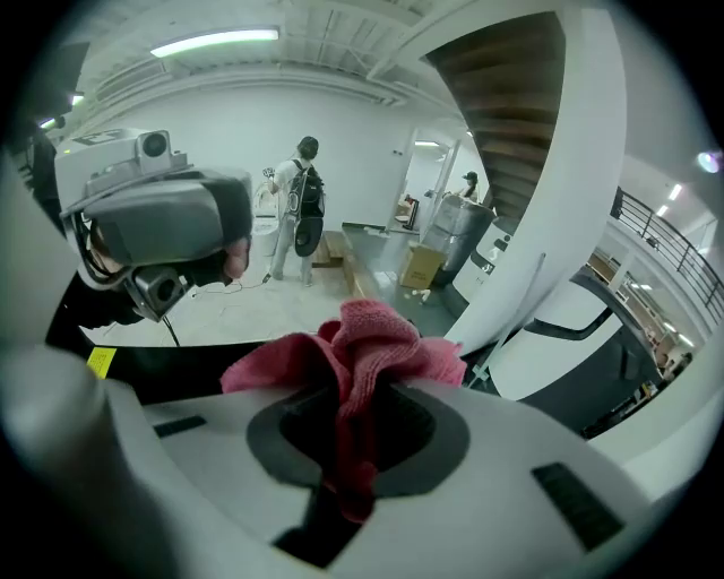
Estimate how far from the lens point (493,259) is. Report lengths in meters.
1.266 meters
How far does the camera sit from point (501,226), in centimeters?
119.6 centimeters
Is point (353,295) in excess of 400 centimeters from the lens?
no
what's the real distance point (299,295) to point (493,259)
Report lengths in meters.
2.051 meters
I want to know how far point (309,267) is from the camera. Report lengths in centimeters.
207.8 centimeters
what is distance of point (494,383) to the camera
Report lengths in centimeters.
82.8 centimeters
